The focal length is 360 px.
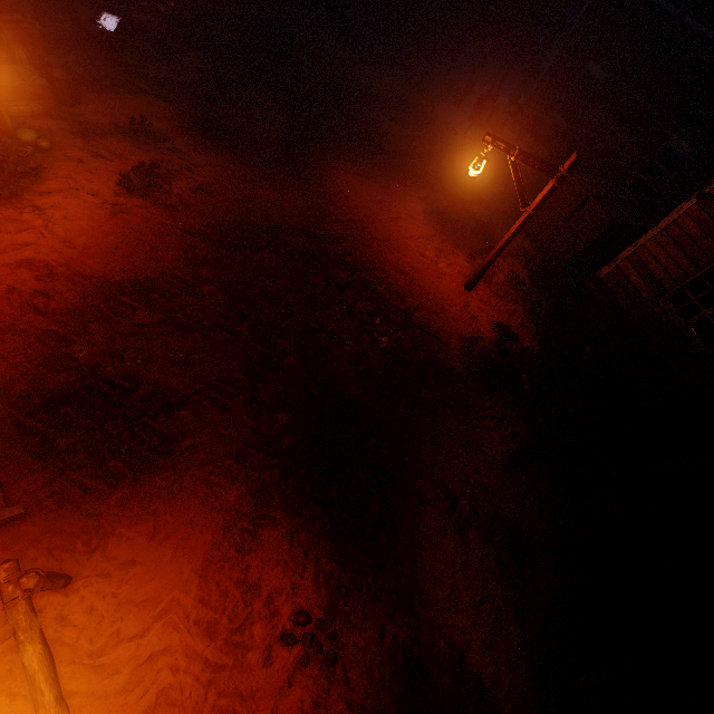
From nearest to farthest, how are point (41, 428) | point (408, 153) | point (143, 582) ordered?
point (143, 582) → point (41, 428) → point (408, 153)

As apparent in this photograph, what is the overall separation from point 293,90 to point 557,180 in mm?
8984

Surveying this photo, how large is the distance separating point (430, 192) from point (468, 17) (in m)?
11.2

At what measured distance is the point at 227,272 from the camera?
6730 millimetres

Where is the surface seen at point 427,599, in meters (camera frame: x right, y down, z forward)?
(0.98, 3.34, 4.92)

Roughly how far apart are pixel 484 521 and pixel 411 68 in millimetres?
17932

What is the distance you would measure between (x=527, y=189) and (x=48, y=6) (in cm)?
1476

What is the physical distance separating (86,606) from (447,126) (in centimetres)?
1607

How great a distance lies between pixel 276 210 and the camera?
8055mm

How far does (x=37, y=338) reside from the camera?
5.07 m

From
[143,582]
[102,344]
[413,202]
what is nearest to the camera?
[143,582]

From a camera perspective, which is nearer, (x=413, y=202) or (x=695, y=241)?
(x=695, y=241)

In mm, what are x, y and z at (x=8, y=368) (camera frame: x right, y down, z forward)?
(-4646, 156, 4758)

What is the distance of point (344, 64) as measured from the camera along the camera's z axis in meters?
13.5

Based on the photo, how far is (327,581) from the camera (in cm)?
464

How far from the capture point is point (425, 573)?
5066mm

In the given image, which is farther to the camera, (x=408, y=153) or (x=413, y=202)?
(x=408, y=153)

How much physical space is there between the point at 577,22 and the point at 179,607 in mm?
18010

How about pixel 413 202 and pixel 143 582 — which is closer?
pixel 143 582

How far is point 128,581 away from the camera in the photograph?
159 inches

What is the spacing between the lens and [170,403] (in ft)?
17.0

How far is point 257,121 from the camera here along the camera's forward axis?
31.7ft

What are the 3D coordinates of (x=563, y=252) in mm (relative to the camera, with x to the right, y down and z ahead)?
(5969, -3009, 10297)
